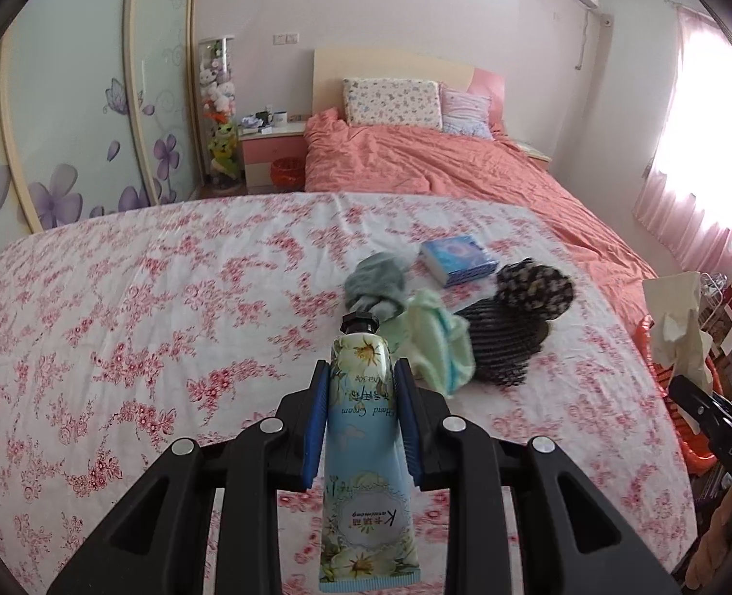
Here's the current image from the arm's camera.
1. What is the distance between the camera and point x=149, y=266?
~272 mm.
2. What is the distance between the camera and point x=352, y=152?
~1255 mm.
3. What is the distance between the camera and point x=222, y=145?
~1701 mm.
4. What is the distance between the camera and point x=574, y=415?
~191 mm.
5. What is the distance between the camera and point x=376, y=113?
~1653 mm.
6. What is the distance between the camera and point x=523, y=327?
~231 mm.
